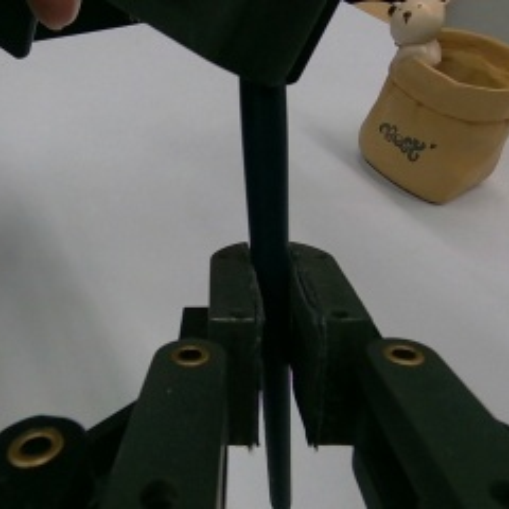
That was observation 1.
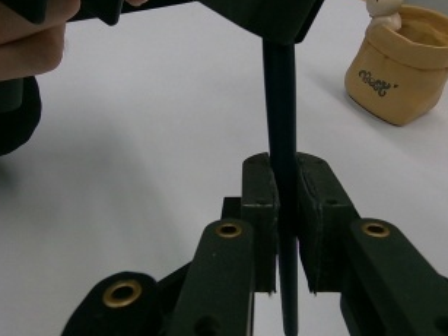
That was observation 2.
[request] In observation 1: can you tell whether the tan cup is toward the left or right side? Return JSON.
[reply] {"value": "right"}
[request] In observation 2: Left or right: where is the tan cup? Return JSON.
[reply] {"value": "right"}
